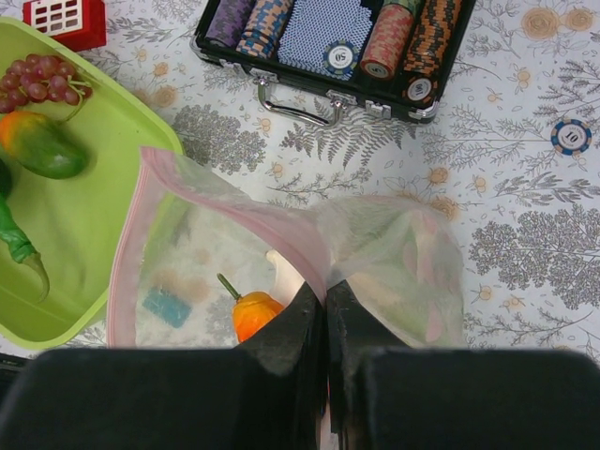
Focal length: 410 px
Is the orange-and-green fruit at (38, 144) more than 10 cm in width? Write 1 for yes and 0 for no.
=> 0
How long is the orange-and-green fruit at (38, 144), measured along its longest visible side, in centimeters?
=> 10.7
